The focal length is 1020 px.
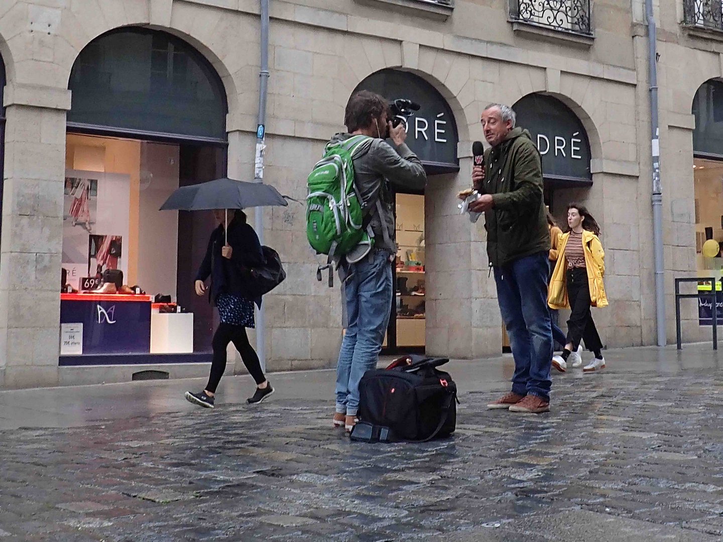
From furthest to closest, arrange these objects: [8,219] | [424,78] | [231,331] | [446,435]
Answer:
[424,78] → [8,219] → [231,331] → [446,435]

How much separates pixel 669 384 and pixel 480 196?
3.71 meters

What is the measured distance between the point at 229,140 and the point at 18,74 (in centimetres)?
267

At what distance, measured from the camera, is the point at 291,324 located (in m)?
12.8

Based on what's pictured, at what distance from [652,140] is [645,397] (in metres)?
9.33

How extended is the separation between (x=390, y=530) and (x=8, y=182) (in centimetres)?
837

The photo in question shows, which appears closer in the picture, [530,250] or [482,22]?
[530,250]

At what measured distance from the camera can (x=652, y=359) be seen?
521 inches

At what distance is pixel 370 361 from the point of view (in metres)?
6.28

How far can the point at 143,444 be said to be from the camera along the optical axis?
6.12 m

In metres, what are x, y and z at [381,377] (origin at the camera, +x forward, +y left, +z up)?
(5.99, -0.12, -0.63)

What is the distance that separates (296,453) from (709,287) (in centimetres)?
1278

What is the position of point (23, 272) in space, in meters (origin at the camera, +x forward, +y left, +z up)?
(10.82, 3.59, -0.01)

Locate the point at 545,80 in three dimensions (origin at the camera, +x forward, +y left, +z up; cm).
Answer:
(1560, -282, 293)

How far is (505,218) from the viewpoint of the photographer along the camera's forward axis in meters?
7.02

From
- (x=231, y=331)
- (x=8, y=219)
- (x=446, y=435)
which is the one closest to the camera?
(x=446, y=435)

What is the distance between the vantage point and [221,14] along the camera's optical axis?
12.5 meters

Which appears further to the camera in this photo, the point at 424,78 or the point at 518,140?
the point at 424,78

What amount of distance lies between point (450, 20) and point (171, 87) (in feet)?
14.6

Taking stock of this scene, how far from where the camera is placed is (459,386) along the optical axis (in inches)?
391

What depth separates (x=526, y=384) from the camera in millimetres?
7363

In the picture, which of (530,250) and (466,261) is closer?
(530,250)

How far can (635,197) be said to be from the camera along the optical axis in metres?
16.5
